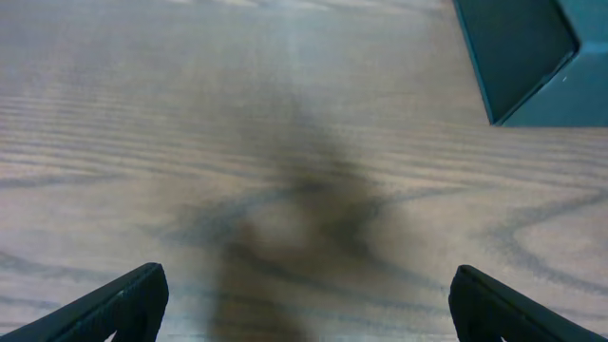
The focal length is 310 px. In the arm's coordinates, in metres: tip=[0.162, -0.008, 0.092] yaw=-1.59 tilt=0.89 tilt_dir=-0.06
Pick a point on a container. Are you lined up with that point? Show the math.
Container: at (527, 47)
Where the gripper would land if it went straight down: (295, 297)
Offset right in the image ≈ 0.156 m
Offset up in the image ≈ 0.157 m
Image right, in the arm's axes = (cos(yaw), sin(yaw)) = (cos(-1.59), sin(-1.59)) = (-0.019, -1.000)
Image up, in the arm's axes = (-sin(yaw), cos(yaw)) = (1.000, -0.019)
Move = offset right * image right + offset up * image up = 0.156 * (-0.019, -1.000) + 0.157 * (1.000, -0.019) = (0.154, -0.159) m
Goal = tip + move = (0.162, -0.008) + (0.154, -0.159) = (0.316, -0.167) m
Length of the move = sqrt(0.154^2 + (-0.159)^2) = 0.221 m
Lined up (within 0.02 m)? 0.221 >= 0.02, so no
